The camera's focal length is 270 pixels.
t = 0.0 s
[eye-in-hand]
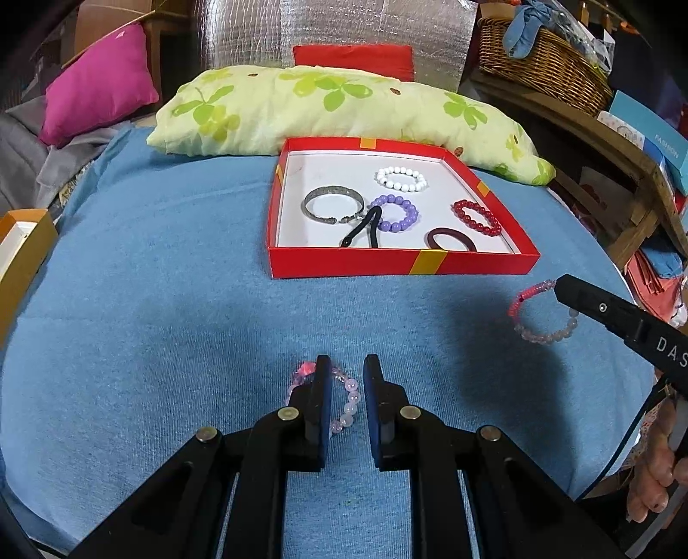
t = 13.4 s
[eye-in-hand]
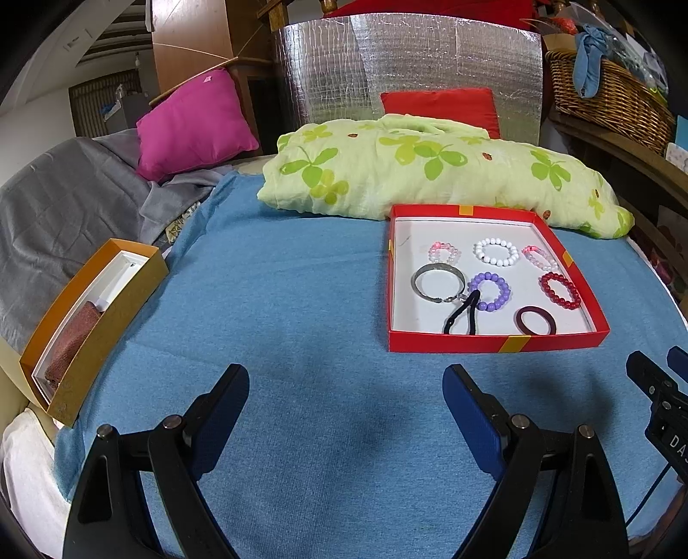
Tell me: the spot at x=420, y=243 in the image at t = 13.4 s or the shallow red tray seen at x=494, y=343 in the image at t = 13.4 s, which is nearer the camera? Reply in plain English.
Going with the shallow red tray seen at x=494, y=343 in the image at t = 13.4 s.
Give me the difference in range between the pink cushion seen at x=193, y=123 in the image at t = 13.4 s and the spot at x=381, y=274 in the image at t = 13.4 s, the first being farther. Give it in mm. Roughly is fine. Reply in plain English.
Something like 218mm.
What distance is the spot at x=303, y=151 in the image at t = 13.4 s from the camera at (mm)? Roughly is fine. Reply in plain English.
Its depth is about 428mm.
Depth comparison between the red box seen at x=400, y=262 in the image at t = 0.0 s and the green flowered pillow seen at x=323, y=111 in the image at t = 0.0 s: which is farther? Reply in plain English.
The green flowered pillow is deeper.
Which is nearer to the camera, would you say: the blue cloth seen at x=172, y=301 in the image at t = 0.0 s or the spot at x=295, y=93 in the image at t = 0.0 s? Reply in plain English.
I'd say the blue cloth seen at x=172, y=301 in the image at t = 0.0 s.
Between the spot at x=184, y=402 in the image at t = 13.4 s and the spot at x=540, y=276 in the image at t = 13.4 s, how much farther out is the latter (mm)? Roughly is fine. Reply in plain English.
53mm farther.
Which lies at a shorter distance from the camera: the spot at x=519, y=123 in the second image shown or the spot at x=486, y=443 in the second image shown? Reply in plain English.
The spot at x=486, y=443 in the second image shown, I think.
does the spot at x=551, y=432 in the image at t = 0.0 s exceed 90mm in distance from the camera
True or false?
true
